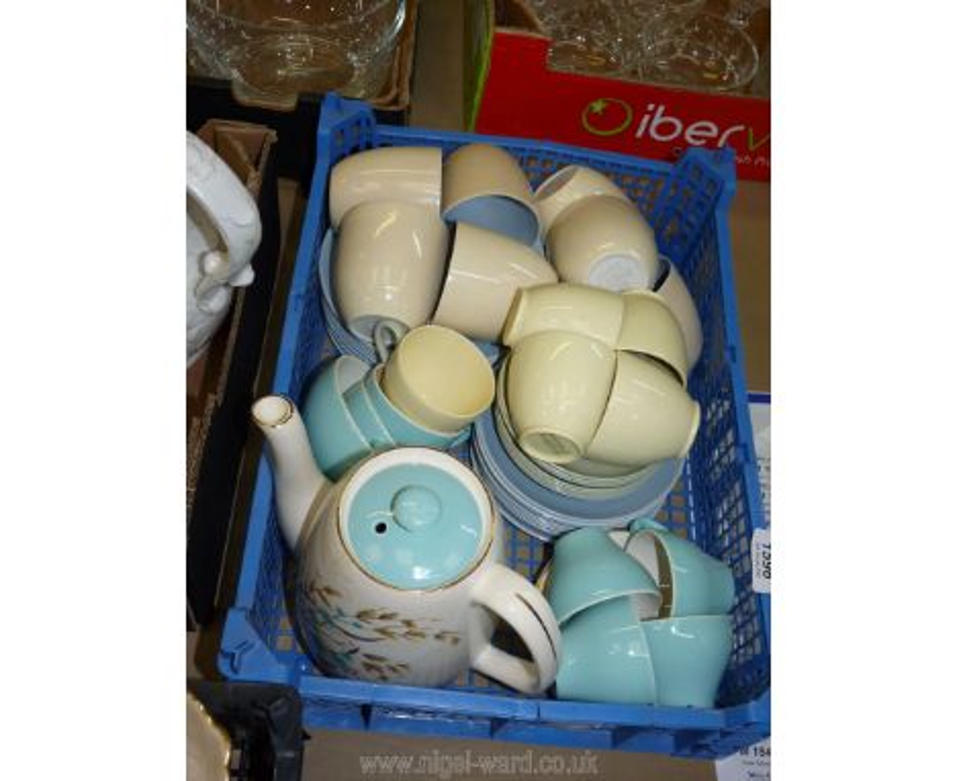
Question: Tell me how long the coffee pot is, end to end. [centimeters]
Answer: 22.2 centimeters

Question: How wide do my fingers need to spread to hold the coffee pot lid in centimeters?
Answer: 8.3 centimeters

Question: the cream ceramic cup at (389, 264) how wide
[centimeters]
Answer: 7.5 centimeters

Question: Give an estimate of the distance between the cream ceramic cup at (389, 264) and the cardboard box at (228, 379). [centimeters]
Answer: 13.2 centimeters

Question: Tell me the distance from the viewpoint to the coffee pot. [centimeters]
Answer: 69.4 centimeters

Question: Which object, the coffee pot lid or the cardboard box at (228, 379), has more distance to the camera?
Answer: The cardboard box

